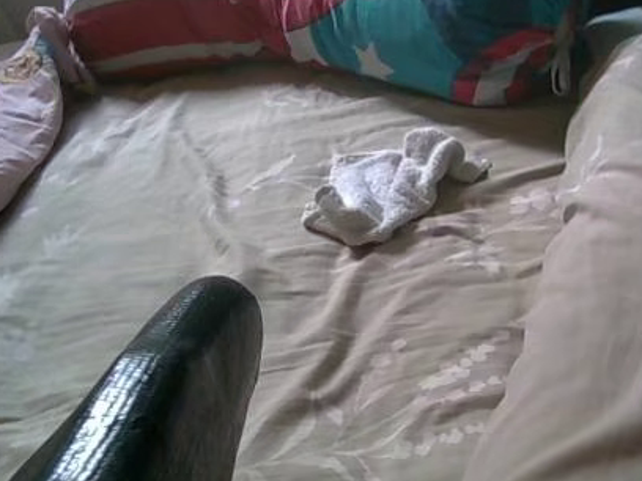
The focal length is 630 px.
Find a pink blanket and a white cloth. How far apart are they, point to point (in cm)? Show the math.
Pink blanket: at (16, 110), depth ≈ 86.3 cm
White cloth: at (376, 190), depth ≈ 63.3 cm
Difference in the image plane ≈ 53.0 cm
Depth difference = 86.3 - 63.3 = 23.0 cm
Total distance = sqrt(difference in the image plane^2 + depth difference^2) = sqrt(53.0^2 + 23.0^2) = 57.8 cm
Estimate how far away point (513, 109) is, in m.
0.72
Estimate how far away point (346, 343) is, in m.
0.50
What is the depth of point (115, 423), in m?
0.06
